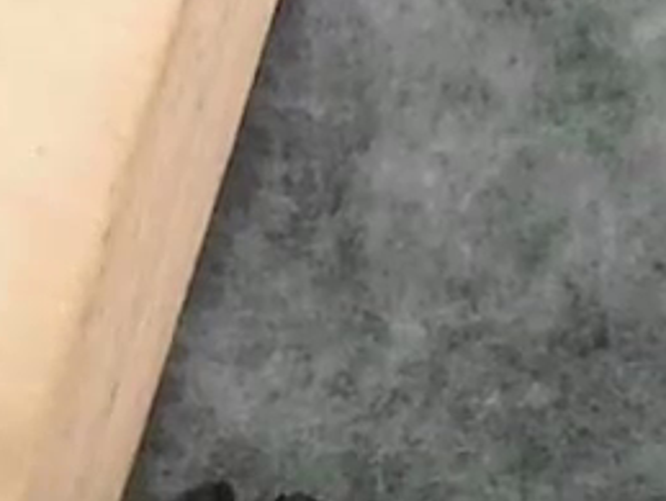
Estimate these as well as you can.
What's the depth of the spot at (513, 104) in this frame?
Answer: About 15.4 cm from the camera.
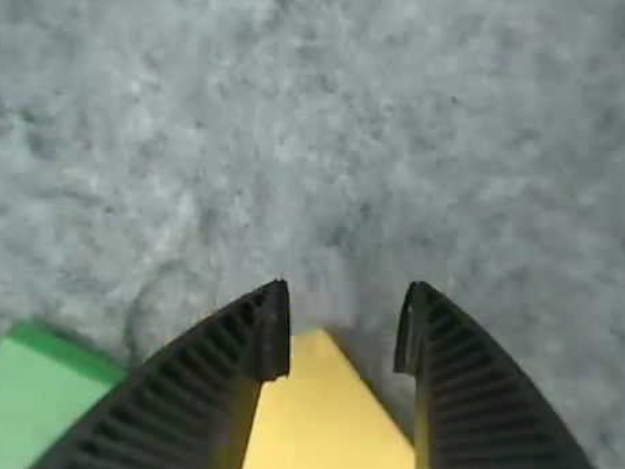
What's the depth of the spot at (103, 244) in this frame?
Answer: About 13.5 cm from the camera.
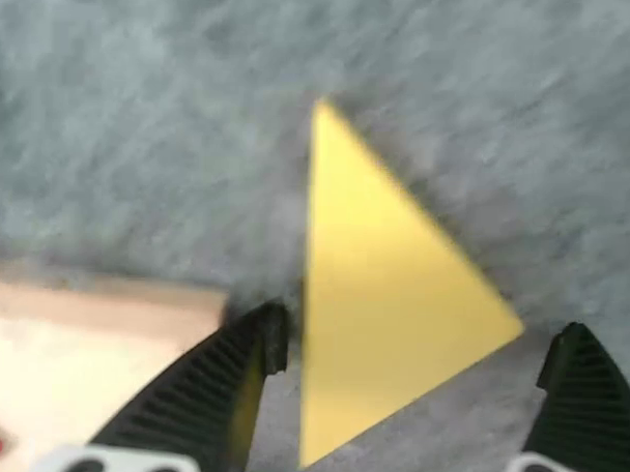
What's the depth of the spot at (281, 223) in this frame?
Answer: About 10.2 cm from the camera.
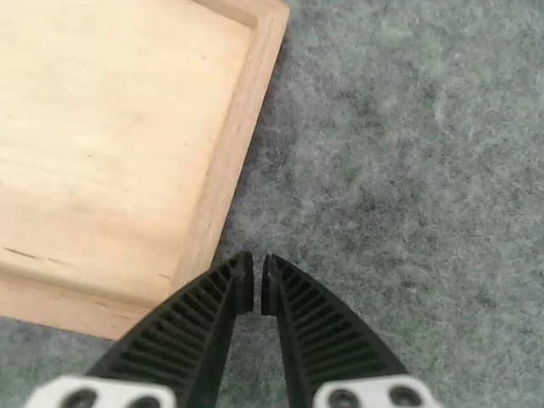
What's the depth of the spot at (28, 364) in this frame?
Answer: About 12.1 cm from the camera.
